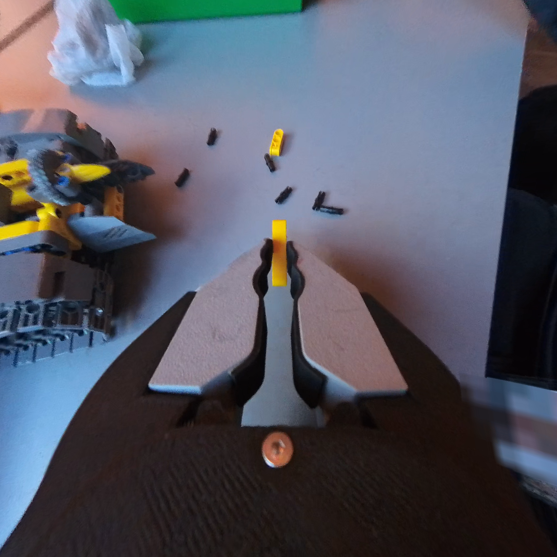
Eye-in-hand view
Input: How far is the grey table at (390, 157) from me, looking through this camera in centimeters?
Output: 20.2
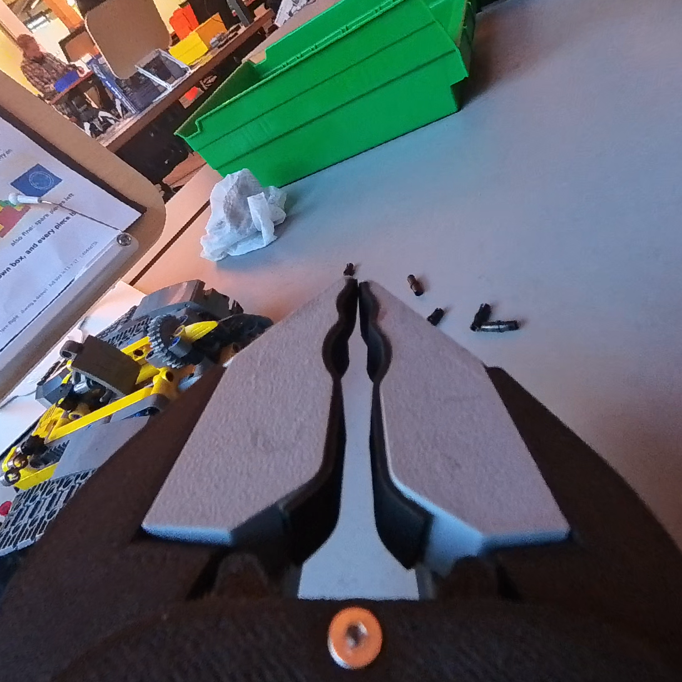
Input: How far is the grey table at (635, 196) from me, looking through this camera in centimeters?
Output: 22.1
